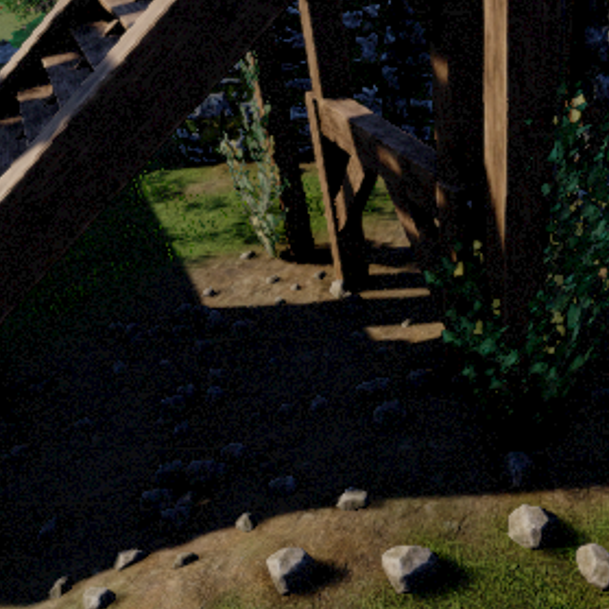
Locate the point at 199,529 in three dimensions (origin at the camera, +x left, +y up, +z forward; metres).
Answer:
(0.79, -1.71, 5.10)

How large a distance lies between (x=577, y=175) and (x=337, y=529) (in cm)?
284

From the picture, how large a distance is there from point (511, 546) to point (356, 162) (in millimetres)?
4769

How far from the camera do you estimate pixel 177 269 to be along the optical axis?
11.6m

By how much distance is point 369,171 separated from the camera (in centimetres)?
788

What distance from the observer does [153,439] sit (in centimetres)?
731

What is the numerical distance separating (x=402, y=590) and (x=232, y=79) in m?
11.7

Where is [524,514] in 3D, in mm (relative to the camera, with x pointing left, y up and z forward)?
(-1540, -1462, 4590)

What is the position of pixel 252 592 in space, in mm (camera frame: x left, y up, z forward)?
(334, -1854, 4238)

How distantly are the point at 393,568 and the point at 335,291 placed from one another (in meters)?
5.85

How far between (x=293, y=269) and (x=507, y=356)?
5924 millimetres

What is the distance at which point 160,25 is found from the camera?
470 centimetres

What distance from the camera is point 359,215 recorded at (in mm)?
9046

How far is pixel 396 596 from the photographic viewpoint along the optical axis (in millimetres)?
4127

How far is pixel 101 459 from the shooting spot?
7169mm

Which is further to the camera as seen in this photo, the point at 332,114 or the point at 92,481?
the point at 332,114

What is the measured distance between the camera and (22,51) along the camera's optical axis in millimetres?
7360

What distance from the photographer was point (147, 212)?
13.7m

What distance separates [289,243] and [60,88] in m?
5.16
